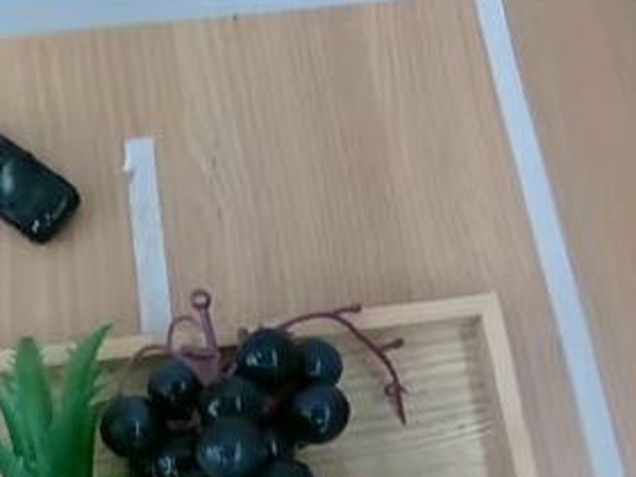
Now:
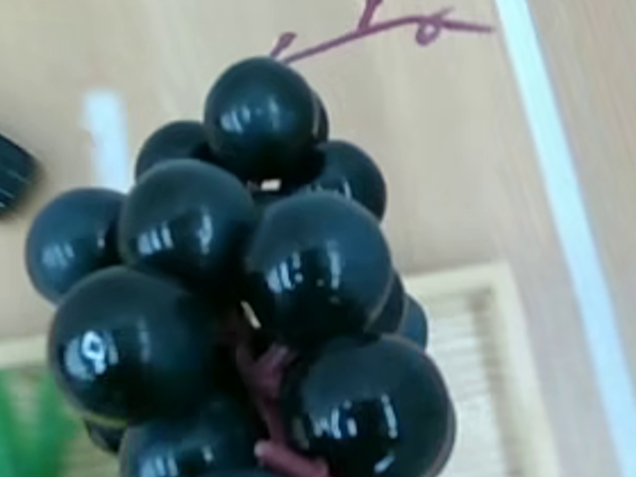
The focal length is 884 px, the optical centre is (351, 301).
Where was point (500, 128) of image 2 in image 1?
[493, 181]
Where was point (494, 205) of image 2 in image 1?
[485, 248]
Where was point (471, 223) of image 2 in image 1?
[464, 263]
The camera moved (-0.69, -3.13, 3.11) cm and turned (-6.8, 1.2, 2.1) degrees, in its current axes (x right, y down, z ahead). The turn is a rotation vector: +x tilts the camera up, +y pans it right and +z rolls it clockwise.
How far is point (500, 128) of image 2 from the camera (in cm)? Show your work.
In image 1: (493, 181)
Lens distortion: small
Without the rotation = (493, 181) rotated by (6.8, -1.2, -2.1) degrees = (471, 68)
Disparity in y = 68 - 128 = -60 px
Pixels from centre = 68 - 301 = -233 px
Depth = (focal length · move down - pixels from centre · move ahead) / disparity = (884 · (-3.13) - (-233) · 3.11) / (-60) = (-2766.92 - (-724.63)) / (-60) = -2042.29 / (-60) = 34.0 cm
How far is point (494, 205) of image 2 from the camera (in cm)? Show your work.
In image 1: (485, 248)
Lens distortion: small
Without the rotation = (485, 248) rotated by (6.8, -1.2, -2.1) degrees = (464, 137)
Disparity in y = 137 - 205 = -68 px
Pixels from centre = 137 - 301 = -164 px
Depth = (focal length · move down - pixels from centre · move ahead) / disparity = (884 · (-3.13) - (-164) · 3.11) / (-68) = (-2766.92 - (-510.04)) / (-68) = -2256.88 / (-68) = 33.2 cm
